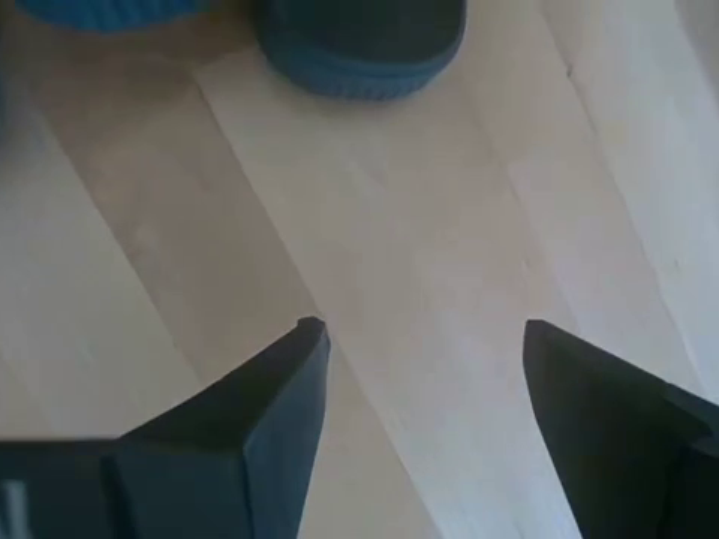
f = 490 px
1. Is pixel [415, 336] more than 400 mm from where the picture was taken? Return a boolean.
false
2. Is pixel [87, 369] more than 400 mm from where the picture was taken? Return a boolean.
false
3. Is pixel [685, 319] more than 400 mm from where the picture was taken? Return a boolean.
false
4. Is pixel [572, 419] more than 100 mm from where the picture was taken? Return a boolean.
false
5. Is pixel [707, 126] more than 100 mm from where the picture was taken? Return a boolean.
true
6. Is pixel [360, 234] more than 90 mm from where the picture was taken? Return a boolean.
true
